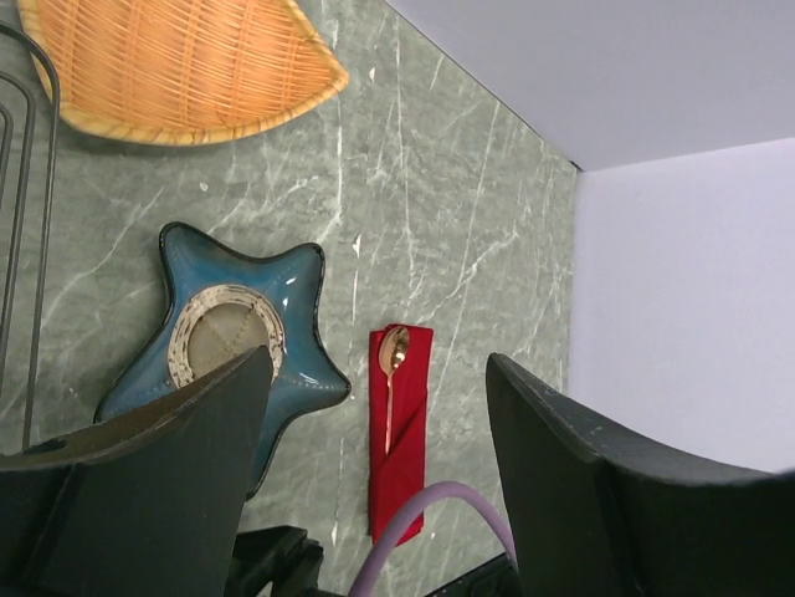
**Lateral shift needed to align the end effector with the blue dish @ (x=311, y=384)? (Unit: mm) Return JSON. Use signs: + is right.**
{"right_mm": -74}

**How far does the hand have to reach forward to get level with the blue dish? (Unit: mm) Return JSON.**
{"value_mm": 142}

**How far ahead of the fingertips, along the gripper's axis, is the spoon? (Unit: mm) Return JSON.**
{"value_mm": 218}

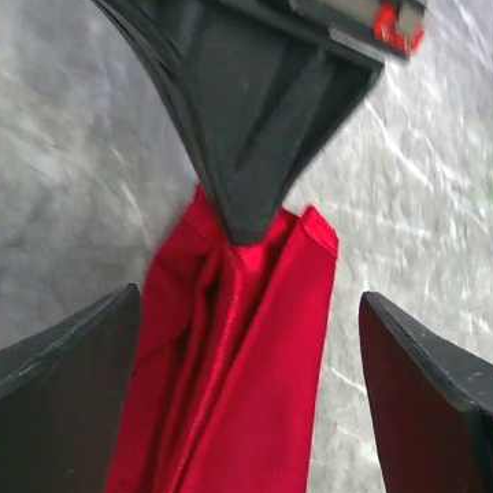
**Lateral shift needed to align the end effector with the cloth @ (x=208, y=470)? (Unit: mm) Return JSON. Use signs: + is right.**
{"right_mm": -16}

